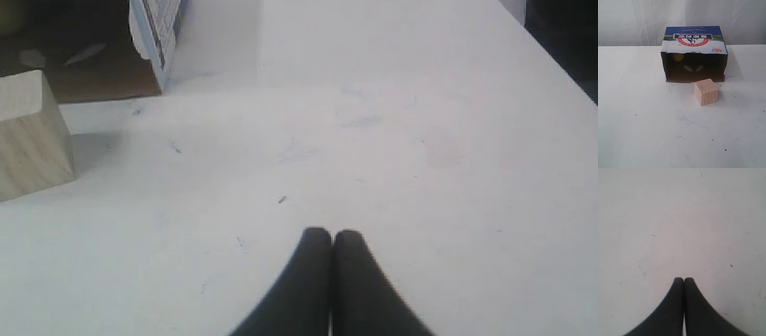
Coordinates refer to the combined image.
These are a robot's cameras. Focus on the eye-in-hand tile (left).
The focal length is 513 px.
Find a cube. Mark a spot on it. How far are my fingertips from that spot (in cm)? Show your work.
Where the fingertips would meet: at (330, 269), depth ≈ 12.0 cm
Cube: at (31, 132), depth ≈ 35.4 cm
Ahead = object depth − fingertip depth = 35.4 − 12.0 = 23.4 cm
Right of the fingertips ≈ -20.4 cm
Down from the fingertips ≈ -3.2 cm
Straight-line distance = √(ahead² + right² + down²) = √(23.4² + (-20.4)² + (-3.2)²) = 31.2 cm
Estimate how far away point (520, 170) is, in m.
0.363
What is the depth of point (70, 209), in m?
0.363
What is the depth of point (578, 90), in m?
0.440
